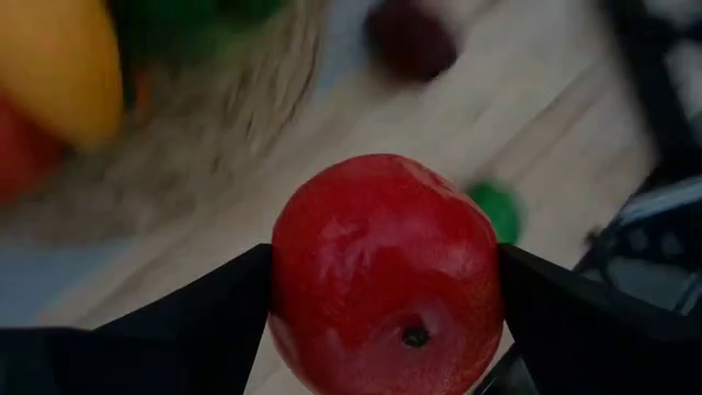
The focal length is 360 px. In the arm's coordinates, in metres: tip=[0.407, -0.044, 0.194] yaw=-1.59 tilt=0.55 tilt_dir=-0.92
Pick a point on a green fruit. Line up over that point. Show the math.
Green fruit: pixel (494, 199)
Where the gripper would land: (386, 262)
Gap right in the image ≈ 0.203 m
Gap up in the image ≈ 0.017 m
Image right, in the arm's axes = (cos(yaw), sin(yaw)) = (cos(-1.59), sin(-1.59)) = (-0.019, -1.000)
Image up, in the arm's axes = (-sin(yaw), cos(yaw)) = (1.000, -0.019)
Move = gap right × image right + gap up × image up = 0.203 × (-0.019, -1.000) + 0.017 × (1.000, -0.019) = (0.013, -0.203) m
New position = tip + move = (0.407, -0.044) + (0.013, -0.203) = (0.420, -0.247) m
Length of the move = √(0.013² + (-0.203)²) = 0.203 m
Lined up before moving (within 0.02 m)? 0.203 ≥ 0.02, so no
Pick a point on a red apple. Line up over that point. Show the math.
Red apple: pixel (386, 312)
Where the gripper would land: (386, 262)
Gap right in the image ≈ -0.013 m
Gap up in the image ≈ -0.006 m
Image right, in the arm's axes = (cos(yaw), sin(yaw)) = (cos(-1.59), sin(-1.59)) = (-0.019, -1.000)
Image up, in the arm's axes = (-sin(yaw), cos(yaw)) = (1.000, -0.019)
Move = gap right × image right + gap up × image up = -0.013 × (-0.019, -1.000) + (-0.006) × (1.000, -0.019) = (-0.006, 0.013) m
New position = tip + move = (0.407, -0.044) + (-0.006, 0.013) = (0.401, -0.031) m
Length of the move = √((-0.006)² + 0.013²) = 0.014 m
Lined up before moving (within 0.02 m)? 0.014 < 0.02, so yes
